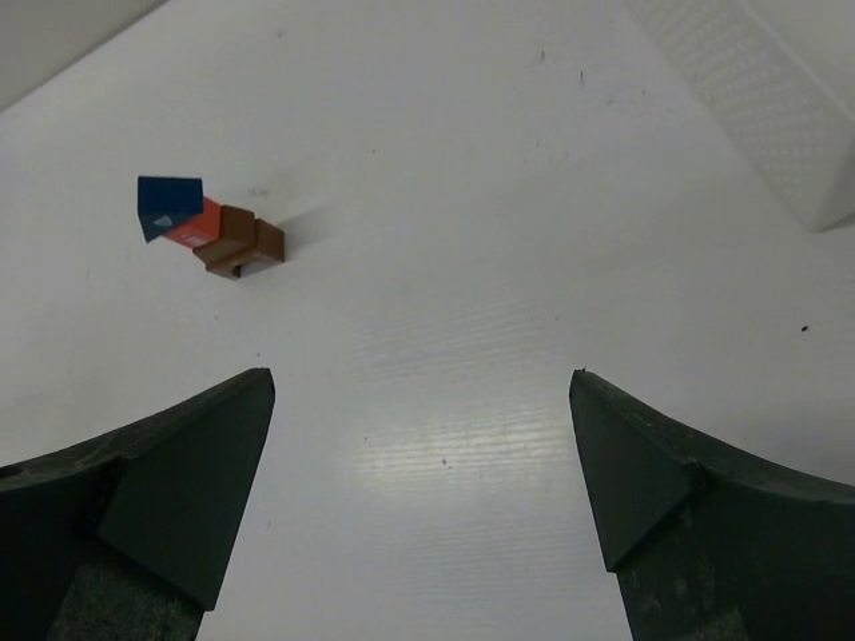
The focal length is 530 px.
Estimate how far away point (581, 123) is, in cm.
33.8
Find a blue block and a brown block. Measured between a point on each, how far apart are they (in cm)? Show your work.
Blue block: at (170, 203), depth ≈ 35.8 cm
Brown block: at (235, 239), depth ≈ 39.3 cm
Offset across the image ≈ 3.8 cm
Depth offset = 39.3 - 35.8 = 3.5 cm
Straight-line distance = √(offset across the image² + depth offset²) = √(3.8² + 3.5²) = 5.2 cm
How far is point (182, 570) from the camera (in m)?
0.100
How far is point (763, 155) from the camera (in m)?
0.267
